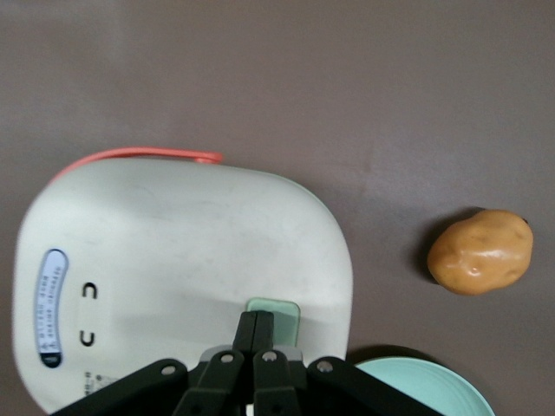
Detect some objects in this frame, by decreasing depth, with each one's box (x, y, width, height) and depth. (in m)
mint green plate: [356, 357, 138, 59]; 0.331 m
yellow potato: [428, 210, 105, 85]; 0.279 m
white plastic lunch box: [13, 148, 339, 265]; 0.165 m

